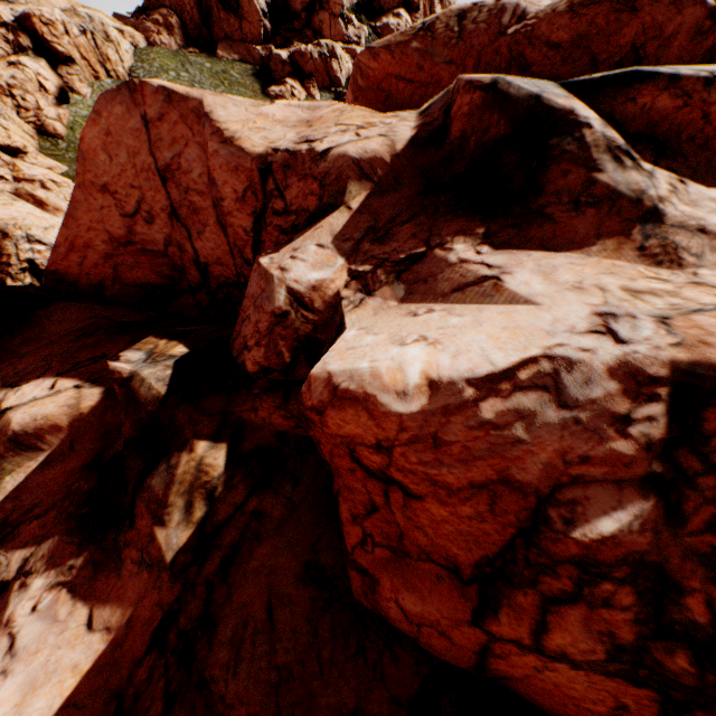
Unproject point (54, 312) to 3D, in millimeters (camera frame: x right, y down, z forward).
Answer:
(-15617, -2330, 18406)

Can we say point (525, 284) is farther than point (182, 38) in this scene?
No

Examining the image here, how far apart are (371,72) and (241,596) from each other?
25105mm

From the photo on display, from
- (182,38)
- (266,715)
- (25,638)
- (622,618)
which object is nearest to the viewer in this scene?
(622,618)

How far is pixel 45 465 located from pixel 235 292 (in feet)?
34.3

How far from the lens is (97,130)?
18.6 metres

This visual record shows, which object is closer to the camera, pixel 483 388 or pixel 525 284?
pixel 483 388

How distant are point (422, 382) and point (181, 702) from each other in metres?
8.41

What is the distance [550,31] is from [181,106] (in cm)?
1696

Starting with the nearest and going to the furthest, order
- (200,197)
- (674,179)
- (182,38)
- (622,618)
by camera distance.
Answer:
(622,618) < (674,179) < (200,197) < (182,38)

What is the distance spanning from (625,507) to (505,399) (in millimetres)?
2444

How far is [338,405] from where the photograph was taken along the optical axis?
7297 millimetres

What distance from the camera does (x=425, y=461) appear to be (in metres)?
6.80

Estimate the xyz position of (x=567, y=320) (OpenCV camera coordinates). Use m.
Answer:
(4.53, -0.81, 7.73)

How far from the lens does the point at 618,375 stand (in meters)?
6.38

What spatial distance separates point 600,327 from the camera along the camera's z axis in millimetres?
7383

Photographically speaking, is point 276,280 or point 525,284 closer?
point 525,284

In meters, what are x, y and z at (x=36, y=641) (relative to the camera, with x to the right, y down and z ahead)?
(-8.02, 7.07, 8.93)

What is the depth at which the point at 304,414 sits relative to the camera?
8625 millimetres

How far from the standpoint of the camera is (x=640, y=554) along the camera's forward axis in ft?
18.5

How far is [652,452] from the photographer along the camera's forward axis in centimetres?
590

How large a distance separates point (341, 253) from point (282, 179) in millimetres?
5561

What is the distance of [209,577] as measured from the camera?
29.2ft
